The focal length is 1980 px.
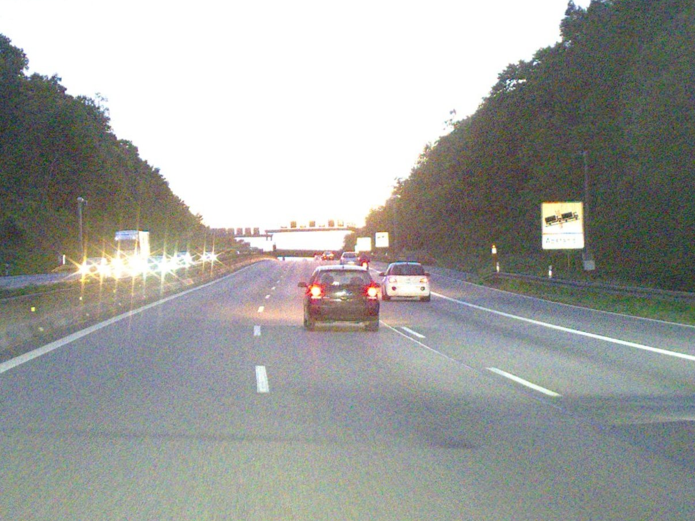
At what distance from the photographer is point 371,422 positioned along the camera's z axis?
1906 centimetres

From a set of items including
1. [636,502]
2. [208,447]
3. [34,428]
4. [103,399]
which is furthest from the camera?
[103,399]

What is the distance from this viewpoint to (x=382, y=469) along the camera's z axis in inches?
582

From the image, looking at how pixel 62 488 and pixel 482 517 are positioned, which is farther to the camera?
pixel 62 488

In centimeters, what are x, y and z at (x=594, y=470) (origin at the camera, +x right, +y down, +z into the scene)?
(187, 158, 1506)

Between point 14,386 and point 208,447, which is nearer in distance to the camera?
point 208,447

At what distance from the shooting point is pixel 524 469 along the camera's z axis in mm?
14977

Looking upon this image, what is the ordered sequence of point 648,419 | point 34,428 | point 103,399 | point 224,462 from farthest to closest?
point 103,399 > point 648,419 > point 34,428 > point 224,462

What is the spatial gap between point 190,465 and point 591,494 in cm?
317

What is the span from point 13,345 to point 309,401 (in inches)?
443

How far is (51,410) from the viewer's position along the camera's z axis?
19.7 m

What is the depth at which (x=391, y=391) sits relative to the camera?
23.8 metres

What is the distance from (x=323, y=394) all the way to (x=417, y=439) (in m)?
5.67

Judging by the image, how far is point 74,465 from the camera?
14711mm

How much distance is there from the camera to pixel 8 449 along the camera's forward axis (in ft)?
52.3

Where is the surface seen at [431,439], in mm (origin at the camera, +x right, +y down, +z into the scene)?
(732, 1561, 17353)

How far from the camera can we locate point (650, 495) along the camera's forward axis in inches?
534

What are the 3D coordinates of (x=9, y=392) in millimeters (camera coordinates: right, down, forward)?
(-3863, 1500, 22510)

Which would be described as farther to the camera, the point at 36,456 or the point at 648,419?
the point at 648,419

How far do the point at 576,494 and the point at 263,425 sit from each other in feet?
18.1

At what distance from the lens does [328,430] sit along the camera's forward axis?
18263mm

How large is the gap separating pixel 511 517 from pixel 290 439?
5214 millimetres

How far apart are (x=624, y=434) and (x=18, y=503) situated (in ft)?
25.1
